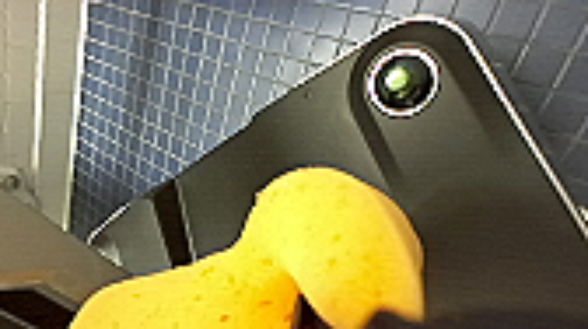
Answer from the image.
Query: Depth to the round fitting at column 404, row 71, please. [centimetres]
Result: 23.4 cm
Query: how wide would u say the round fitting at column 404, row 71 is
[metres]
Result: 0.050 m
